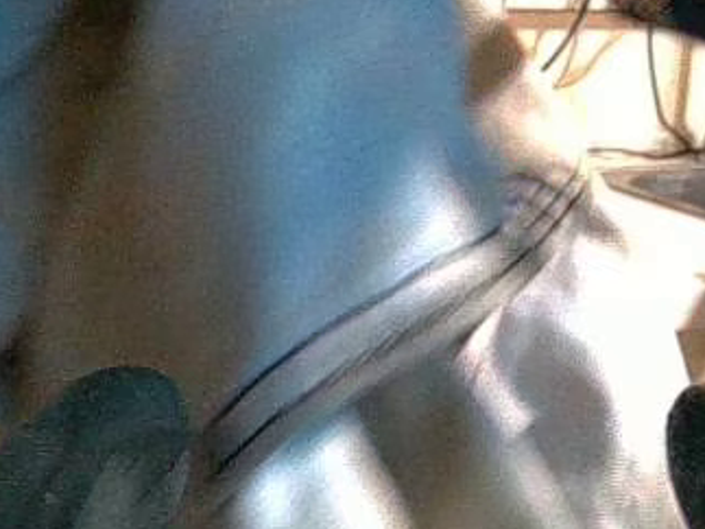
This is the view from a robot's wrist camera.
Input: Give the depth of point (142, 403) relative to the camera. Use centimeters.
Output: 8.6cm.
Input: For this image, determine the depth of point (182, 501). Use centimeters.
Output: 10.7cm.
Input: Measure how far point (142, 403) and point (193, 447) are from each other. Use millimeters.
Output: 24mm.
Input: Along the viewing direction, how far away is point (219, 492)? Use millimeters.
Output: 108mm.
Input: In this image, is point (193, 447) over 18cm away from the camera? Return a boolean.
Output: False
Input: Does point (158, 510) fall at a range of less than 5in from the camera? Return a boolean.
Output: True
